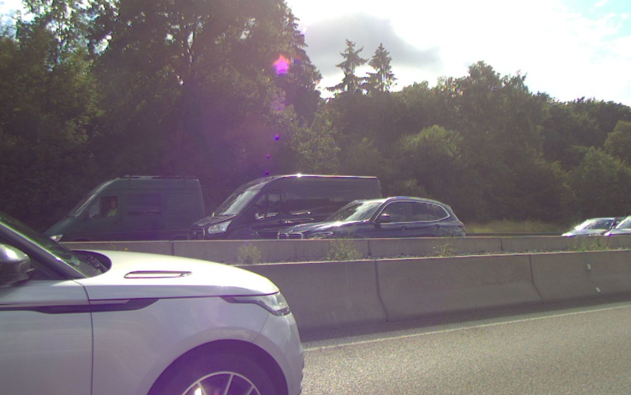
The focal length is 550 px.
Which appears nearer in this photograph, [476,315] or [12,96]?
[476,315]

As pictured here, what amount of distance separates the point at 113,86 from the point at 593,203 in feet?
182

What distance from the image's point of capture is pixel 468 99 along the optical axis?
80680mm

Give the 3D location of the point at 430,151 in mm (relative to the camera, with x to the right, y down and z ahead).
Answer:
(12994, -4998, 64875)

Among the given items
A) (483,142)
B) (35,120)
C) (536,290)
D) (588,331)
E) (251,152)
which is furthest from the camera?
(483,142)

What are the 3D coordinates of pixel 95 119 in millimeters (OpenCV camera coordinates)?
(-19088, -6491, 45851)

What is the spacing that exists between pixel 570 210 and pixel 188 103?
4676 cm

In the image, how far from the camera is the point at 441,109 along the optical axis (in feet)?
266

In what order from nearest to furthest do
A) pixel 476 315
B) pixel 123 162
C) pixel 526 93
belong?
pixel 476 315, pixel 123 162, pixel 526 93

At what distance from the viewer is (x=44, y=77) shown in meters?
41.3

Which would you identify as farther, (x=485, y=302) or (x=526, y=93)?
(x=526, y=93)

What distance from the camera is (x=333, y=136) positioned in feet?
229

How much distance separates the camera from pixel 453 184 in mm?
63383

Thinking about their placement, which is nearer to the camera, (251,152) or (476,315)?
(476,315)

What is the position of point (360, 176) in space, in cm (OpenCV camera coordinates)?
(445, -212, 5790)

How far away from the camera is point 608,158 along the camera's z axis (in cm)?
6594

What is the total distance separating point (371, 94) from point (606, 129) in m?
30.8

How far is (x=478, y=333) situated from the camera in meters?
6.91

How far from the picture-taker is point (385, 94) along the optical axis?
77.1 metres

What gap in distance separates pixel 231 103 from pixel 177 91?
17.2ft

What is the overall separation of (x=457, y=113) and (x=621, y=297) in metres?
73.7

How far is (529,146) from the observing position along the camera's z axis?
274 ft

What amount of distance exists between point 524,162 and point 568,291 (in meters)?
75.1
